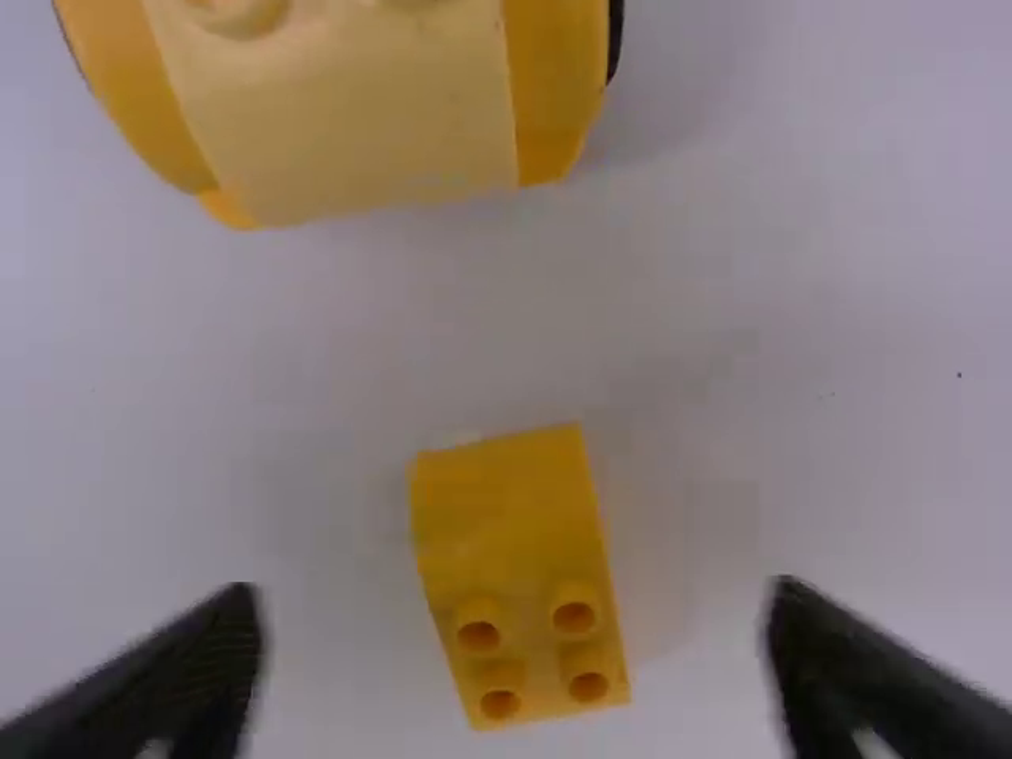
(1) the block seen at (511, 557), width
Answer in mm. Answer in JSON.
Solution: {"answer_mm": 29}
(2) How long is the block seen at (511, 557) please in mm? Answer in JSON.
Solution: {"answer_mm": 51}
